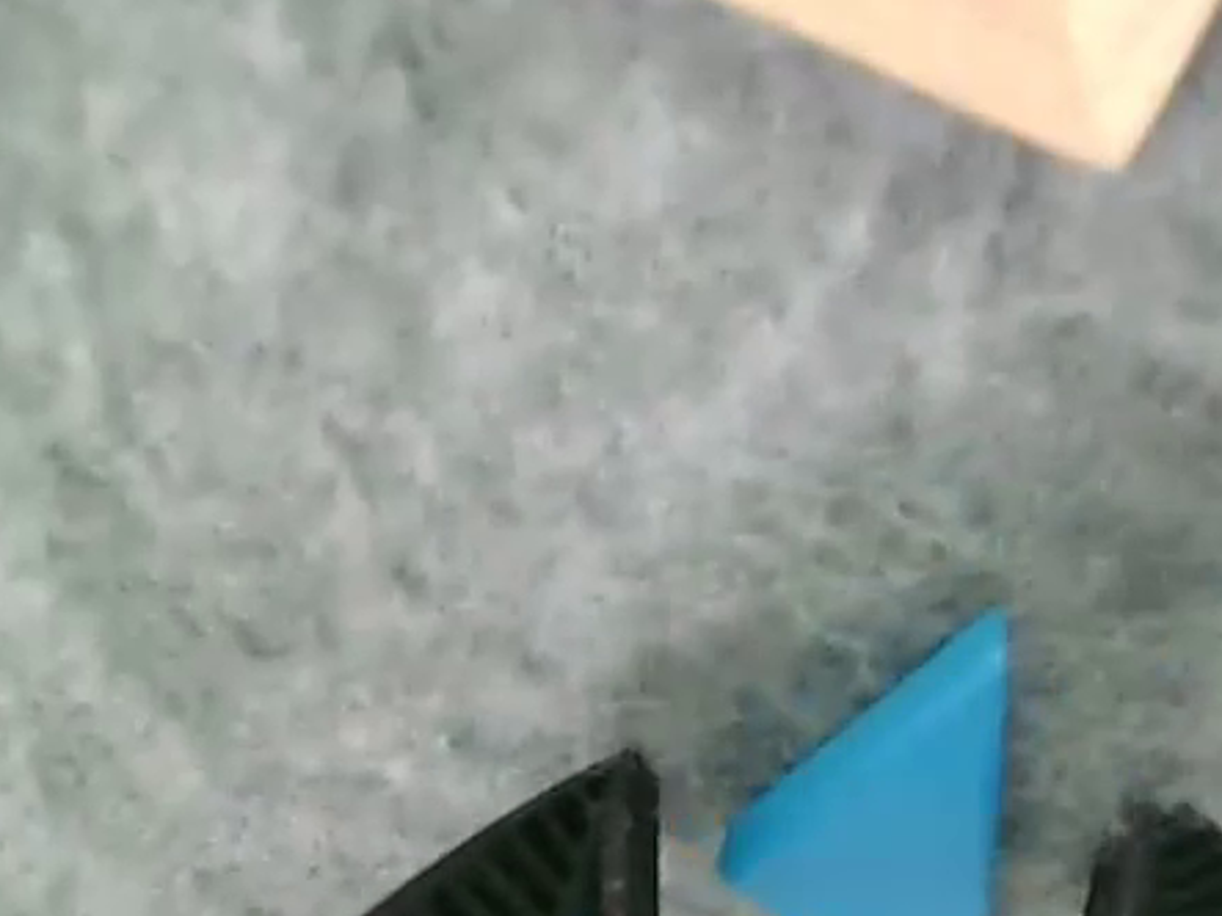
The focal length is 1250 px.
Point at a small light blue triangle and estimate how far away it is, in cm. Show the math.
Location: (895, 829)
Edges: (728, 822), (1001, 838)
Span in pixels = sqrt((1001 - 728)^2 + (838 - 822)^2) = 273 px
True span ≈ 2.7 cm
Depth = focal length * true span / span in pixels = 1250 * 2.7 / 273 = 12.4 cm
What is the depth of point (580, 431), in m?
0.108
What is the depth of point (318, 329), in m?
0.105
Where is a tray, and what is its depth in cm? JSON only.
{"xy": [1046, 40], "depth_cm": 8.5}
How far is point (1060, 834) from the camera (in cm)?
12.6
